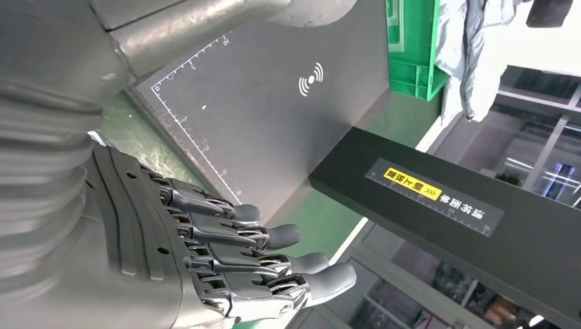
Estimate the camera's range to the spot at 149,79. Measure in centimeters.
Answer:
24.7 centimeters
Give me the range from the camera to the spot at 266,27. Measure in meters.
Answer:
0.309 meters
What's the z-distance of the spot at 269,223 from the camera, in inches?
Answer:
17.6 inches
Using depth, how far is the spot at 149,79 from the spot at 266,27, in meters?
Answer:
0.134 meters
